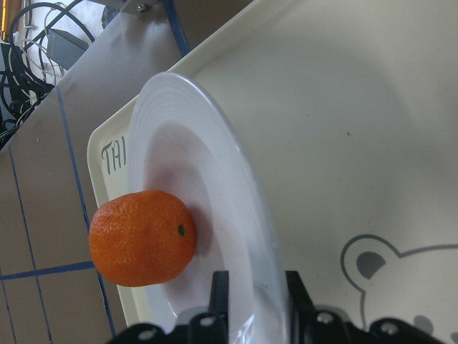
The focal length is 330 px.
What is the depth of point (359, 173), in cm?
18.6
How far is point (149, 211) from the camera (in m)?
0.218
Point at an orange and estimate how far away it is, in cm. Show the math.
Pixel: (142, 232)
Endpoints: (89, 246), (194, 230)
Span in the image = √((194 - 89)² + (246 - 230)²) = 106 px
Actual span ≈ 7.1 cm
Distance = focal length × actual span / span in the image = 330 × 7.1 / 106 = 22.1 cm
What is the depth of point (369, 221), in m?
0.186
